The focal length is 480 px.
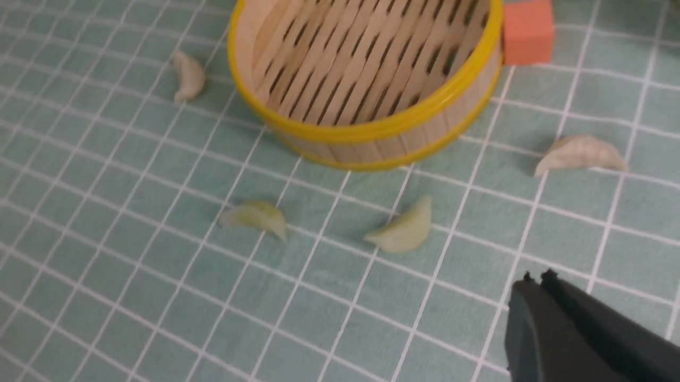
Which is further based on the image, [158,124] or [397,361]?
[158,124]

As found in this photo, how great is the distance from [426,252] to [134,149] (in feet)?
1.008

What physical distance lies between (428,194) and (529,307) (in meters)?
0.267

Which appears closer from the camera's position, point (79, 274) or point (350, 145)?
point (350, 145)

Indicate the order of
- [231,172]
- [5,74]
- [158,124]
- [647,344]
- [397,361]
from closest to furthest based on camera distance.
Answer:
[647,344] < [397,361] < [231,172] < [158,124] < [5,74]

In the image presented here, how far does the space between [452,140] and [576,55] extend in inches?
4.64

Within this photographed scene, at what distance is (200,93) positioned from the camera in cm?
47.9

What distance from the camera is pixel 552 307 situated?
96 mm

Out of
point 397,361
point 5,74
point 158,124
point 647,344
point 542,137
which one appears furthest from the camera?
point 5,74

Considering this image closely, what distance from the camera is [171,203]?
1.440 ft

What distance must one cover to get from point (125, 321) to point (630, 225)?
1.300 feet

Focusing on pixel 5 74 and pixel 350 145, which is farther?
pixel 5 74

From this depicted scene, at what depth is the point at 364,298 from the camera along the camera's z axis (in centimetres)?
35.7

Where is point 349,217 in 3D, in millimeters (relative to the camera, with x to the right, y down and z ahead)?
(0, 14, 384)

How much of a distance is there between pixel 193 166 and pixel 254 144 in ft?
0.204

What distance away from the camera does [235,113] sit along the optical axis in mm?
457

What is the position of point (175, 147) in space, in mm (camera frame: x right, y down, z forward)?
(-167, -50, 462)

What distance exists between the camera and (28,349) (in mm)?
427

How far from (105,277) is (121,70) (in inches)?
9.08

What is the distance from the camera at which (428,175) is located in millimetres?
380

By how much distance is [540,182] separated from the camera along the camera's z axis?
0.353m

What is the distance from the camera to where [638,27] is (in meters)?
0.378

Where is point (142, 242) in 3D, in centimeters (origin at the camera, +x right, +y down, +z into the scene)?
(-18.6, 3.8, 43.3)
